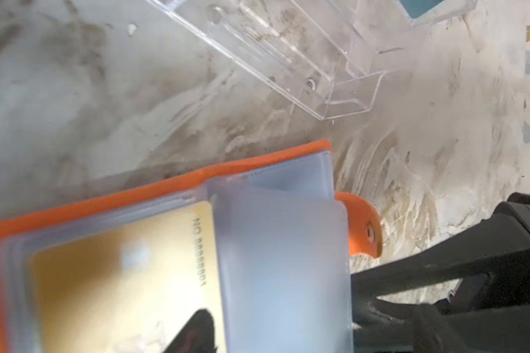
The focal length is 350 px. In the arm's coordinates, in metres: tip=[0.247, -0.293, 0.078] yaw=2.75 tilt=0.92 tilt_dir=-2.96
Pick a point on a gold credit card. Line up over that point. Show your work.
Gold credit card: at (122, 284)
Spot straight below the gripper: (201, 275)
Gap right in the image ≈ -0.027 m
Gap up in the image ≈ 0.005 m (measured in the arm's xy plane; from this camera angle, the point appears below the landing spot)
Image right, in the arm's axes = (cos(yaw), sin(yaw)) = (cos(2.75), sin(2.75)) = (-0.924, 0.382)
Image up, in the arm's axes = (-sin(yaw), cos(yaw)) = (-0.382, -0.924)
Move = gap right × image right + gap up × image up = -0.027 × (-0.924, 0.382) + 0.005 × (-0.382, -0.924) = (0.023, -0.015) m
Target = tip + move = (0.247, -0.293) + (0.023, -0.015) = (0.270, -0.308) m
Distance to move = √(0.023² + (-0.015)²) = 0.027 m
Lined up before the move (within 0.02 m)? 0.027 ≥ 0.02, so no
